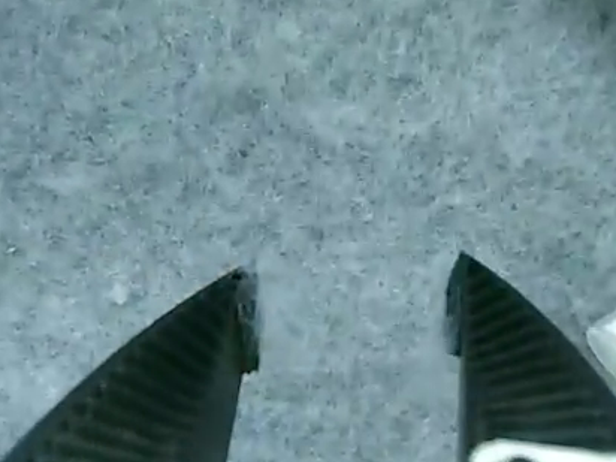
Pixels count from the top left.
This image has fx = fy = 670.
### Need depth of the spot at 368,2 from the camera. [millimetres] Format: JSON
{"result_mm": 156}

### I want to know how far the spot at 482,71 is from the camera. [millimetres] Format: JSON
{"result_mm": 159}

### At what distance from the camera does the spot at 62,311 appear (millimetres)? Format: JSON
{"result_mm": 186}

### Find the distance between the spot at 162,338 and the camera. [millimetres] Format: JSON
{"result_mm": 112}

